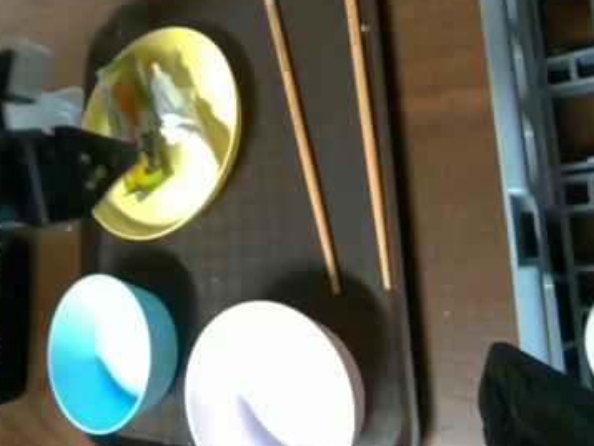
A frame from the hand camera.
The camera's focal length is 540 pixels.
### How far laterally do the gripper fingers have to travel to be aligned with the plate near 173,47?
left 4.6 cm

### How far off are the gripper fingertips from the blue bowl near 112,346?
39.9 cm

### Is the black tray near 240,257 at a distance of less than 10 cm from the tips of the gripper fingers? Reply YES or NO.
NO

### Please estimate how far the plate near 173,47 lies ahead of the gripper tips along its pointing axis.
40.9 cm

